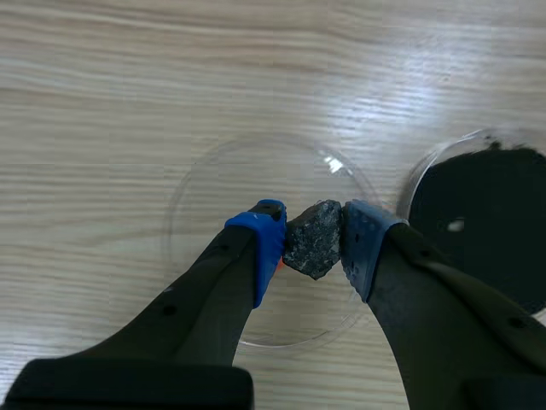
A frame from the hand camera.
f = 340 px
### Quick check: is the mineral at column 313, row 242 more than 0.4 inches wide? Format: JSON
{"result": true}

### With the mineral at column 313, row 242 as the reference, is the empty petri dish at column 206, row 183 to its left or right in the image? Format: JSON
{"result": "left"}

